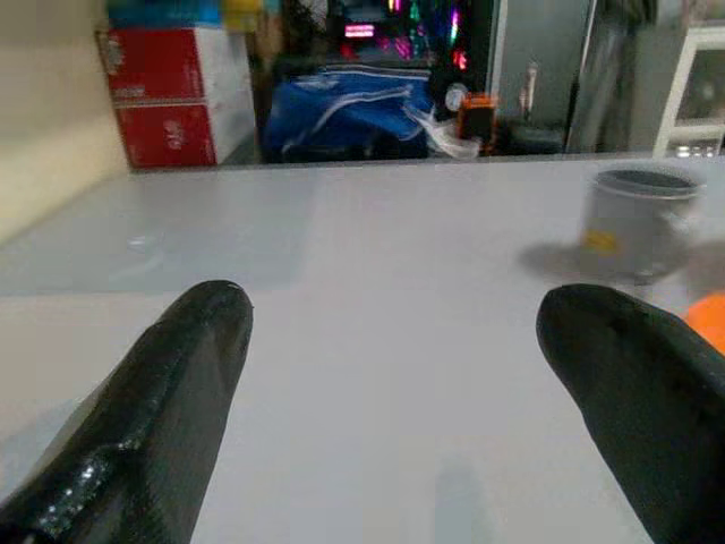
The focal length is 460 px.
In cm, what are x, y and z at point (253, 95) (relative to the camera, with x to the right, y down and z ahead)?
(-24.1, -38.3, 103.2)

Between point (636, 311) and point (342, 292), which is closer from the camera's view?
point (636, 311)

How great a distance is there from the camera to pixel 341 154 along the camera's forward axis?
2.772 ft

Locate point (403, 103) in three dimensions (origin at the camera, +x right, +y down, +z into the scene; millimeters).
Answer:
(74, -280, 791)

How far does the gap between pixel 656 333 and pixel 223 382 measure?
7.4 centimetres

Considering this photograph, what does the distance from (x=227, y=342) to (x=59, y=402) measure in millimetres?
255

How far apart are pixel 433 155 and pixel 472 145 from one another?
0.232 feet

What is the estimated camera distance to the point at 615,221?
367mm

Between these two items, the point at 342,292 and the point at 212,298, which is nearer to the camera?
the point at 212,298

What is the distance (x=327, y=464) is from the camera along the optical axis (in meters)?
0.23

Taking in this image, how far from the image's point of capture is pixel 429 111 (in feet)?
3.06

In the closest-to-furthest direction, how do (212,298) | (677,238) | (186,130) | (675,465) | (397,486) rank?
(675,465) → (212,298) → (397,486) → (677,238) → (186,130)

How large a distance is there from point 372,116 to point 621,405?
0.75 m

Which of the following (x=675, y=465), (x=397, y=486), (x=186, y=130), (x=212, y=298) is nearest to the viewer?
(x=675, y=465)

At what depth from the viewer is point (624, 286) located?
0.38 m

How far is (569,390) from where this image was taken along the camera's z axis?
0.09m

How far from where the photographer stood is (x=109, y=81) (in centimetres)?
72.6

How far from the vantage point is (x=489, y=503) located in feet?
0.69

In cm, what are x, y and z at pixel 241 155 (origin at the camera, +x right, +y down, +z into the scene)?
(-22.3, -20.8, 86.7)

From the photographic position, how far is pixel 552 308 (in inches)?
3.82

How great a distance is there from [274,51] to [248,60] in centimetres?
12.6

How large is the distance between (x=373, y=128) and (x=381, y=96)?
5.3cm
